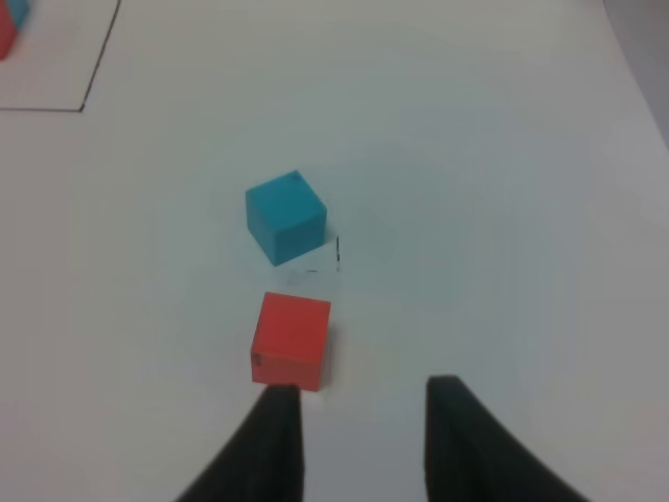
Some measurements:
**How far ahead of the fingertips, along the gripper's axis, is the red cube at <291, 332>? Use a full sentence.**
The approach-axis offset between the TCP and the red cube at <291, 332> is 22.0cm.

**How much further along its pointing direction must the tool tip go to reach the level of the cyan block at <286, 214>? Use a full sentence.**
Along the gripper's pointing direction, the cyan block at <286, 214> lies ahead of the fingertips by 29.5cm.

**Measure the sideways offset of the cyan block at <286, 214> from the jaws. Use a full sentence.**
Compared with the fingertips, the cyan block at <286, 214> sits off to the side by 2.6cm to the left.

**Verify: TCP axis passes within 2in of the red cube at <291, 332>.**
No

